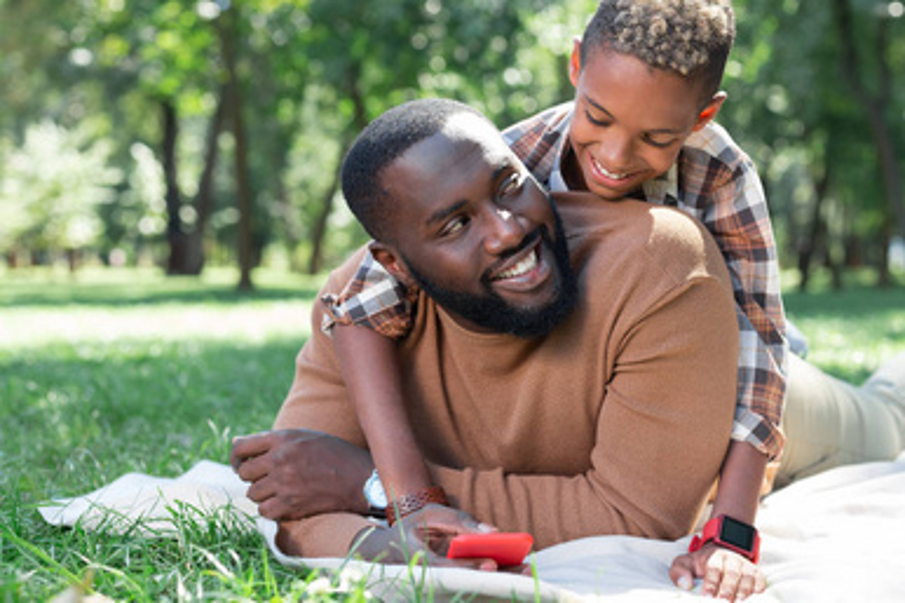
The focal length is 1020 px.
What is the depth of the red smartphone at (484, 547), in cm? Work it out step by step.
Edge pixels: (448, 548), (532, 550)
Actual span across the view: about 19.2 cm
Apparent span = sqrt((532 - 448)^2 + (550 - 548)^2) = 84 px
Distance from the camera = focal length * actual span / apparent span = 1020 * 19.2 / 84 = 233.1 cm
